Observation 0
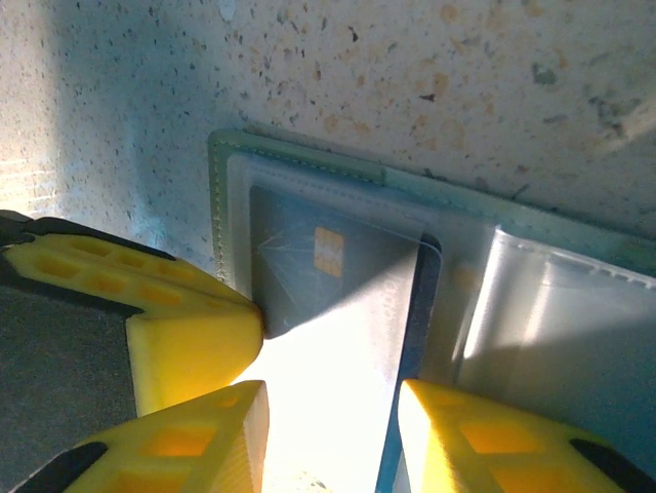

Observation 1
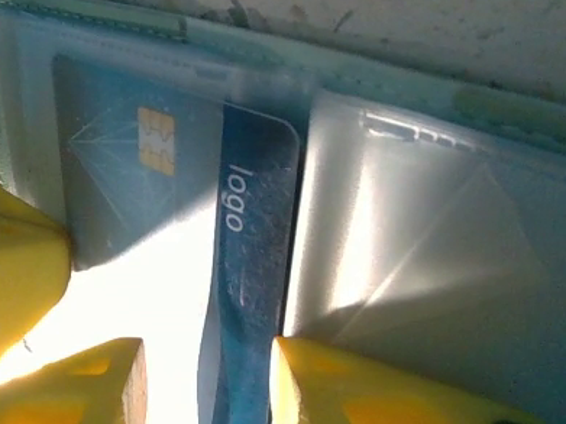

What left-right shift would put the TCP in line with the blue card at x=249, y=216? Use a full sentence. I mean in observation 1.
The off-center distance of the blue card at x=249, y=216 from the gripper centerline is 0.006 m to the right.
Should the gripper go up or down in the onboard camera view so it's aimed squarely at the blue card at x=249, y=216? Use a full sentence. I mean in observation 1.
To face the blue card at x=249, y=216 head-on, the arm should shift in its camera frame up.
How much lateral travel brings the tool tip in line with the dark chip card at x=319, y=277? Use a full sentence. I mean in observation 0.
The left/right gap between the gripper fingers and the dark chip card at x=319, y=277 measures 0.004 m to the left.
